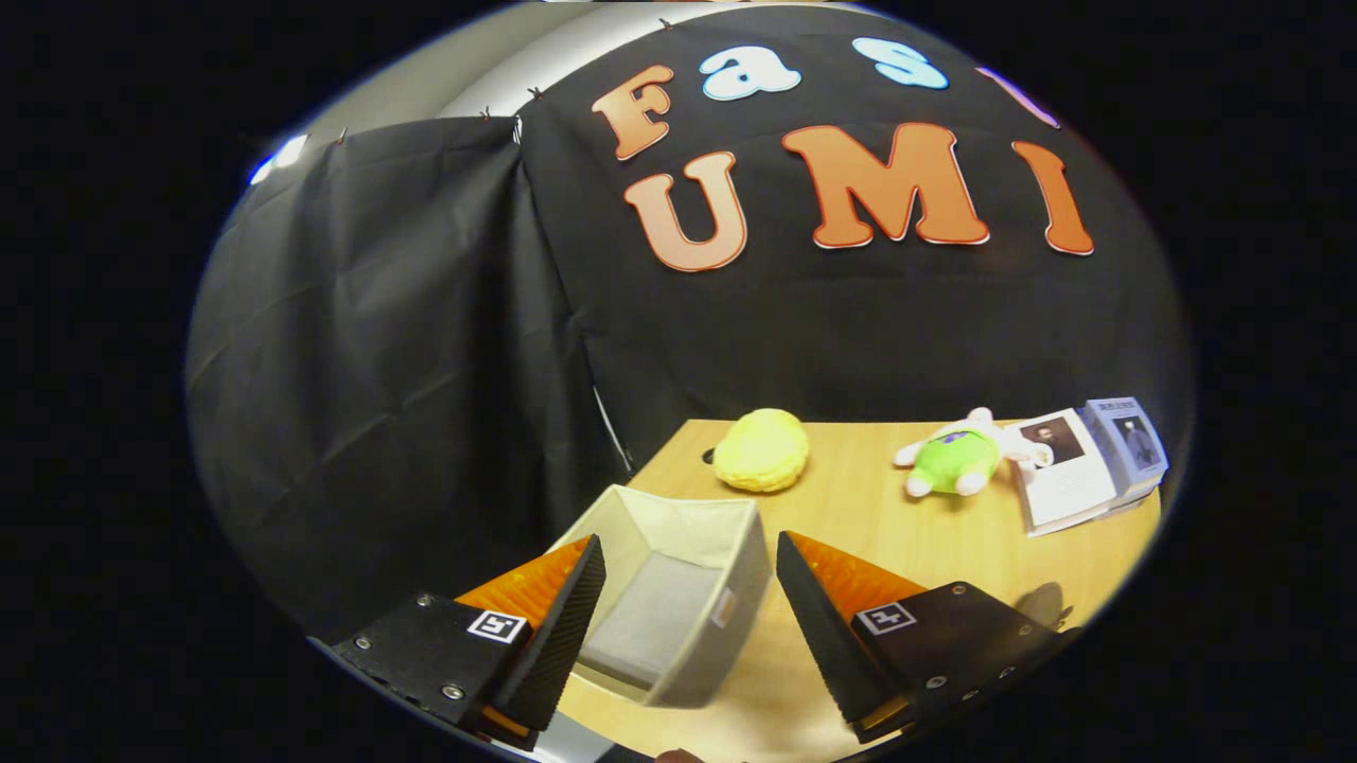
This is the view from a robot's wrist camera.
Q: If the gripper traveled in a straight line from the camera to each object, which trip would be shorter, the green plush toy or the yellow round plush?
A: the green plush toy
Q: In a vertically flipped version of this photo, is the green plush toy on the left or right?
A: right
Q: If the green plush toy and the yellow round plush were towed in a line straight toward the camera, would the yellow round plush be in front?
A: no
